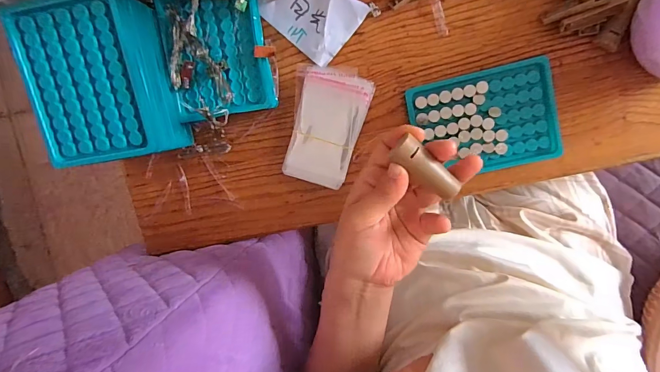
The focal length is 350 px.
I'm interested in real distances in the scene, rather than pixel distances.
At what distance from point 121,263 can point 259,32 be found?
0.276 metres

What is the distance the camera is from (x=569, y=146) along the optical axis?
337 mm

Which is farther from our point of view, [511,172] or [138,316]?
[511,172]

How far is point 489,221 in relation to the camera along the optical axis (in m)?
0.387

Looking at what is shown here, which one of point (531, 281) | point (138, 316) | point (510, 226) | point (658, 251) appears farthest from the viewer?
point (658, 251)

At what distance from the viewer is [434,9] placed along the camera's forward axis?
328 mm

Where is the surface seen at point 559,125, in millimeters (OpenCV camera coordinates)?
(216, -57, 331)

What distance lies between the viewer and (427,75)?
0.341m

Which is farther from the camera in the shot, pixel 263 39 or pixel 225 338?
pixel 263 39

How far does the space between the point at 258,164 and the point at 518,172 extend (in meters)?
0.266

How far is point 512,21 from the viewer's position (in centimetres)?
32.6

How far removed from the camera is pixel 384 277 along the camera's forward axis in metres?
0.263

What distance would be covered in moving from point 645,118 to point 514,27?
149 mm

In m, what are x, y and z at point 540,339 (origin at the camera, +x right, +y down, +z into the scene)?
(0.156, 0.114, 0.261)

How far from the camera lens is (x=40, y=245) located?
969 millimetres

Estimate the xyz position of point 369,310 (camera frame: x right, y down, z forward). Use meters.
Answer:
(0.032, 0.099, 0.281)

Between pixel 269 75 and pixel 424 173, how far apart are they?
19.6 cm

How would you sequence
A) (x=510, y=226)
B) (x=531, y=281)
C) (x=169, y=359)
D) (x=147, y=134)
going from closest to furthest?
(x=169, y=359), (x=147, y=134), (x=531, y=281), (x=510, y=226)

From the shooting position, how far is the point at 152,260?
36.3 cm

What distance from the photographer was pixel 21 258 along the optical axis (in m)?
0.959

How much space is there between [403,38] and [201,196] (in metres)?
0.266

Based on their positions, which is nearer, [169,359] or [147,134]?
[169,359]

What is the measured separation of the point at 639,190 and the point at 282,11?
0.476 meters
